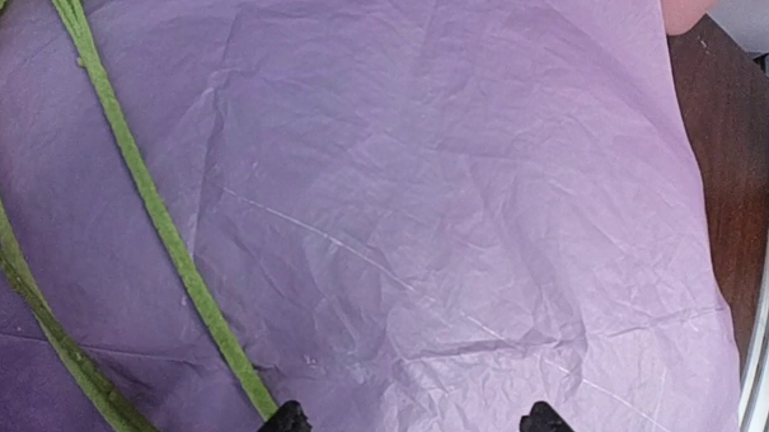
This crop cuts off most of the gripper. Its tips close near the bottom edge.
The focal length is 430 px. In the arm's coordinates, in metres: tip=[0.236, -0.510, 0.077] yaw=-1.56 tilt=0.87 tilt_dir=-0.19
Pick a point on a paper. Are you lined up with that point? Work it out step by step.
Paper: at (413, 140)
Where the gripper would land if lowered vertically: (378, 410)
Gap right in the picture ≈ 0.011 m
Gap up in the picture ≈ 0.113 m
Picture right, in the arm's axes = (cos(yaw), sin(yaw)) = (cos(-1.56), sin(-1.56)) = (0.011, -1.000)
Picture up, in the arm's axes = (-sin(yaw), cos(yaw)) = (1.000, 0.011)
Move = gap right × picture right + gap up × picture up = 0.011 × (0.011, -1.000) + 0.113 × (1.000, 0.011) = (0.113, -0.010) m
Goal = tip + move = (0.236, -0.510) + (0.113, -0.010) = (0.349, -0.520) m
Length of the move = √(0.113² + (-0.010)²) = 0.113 m
Lined up (within 0.02 m)? 0.113 ≥ 0.02, so no
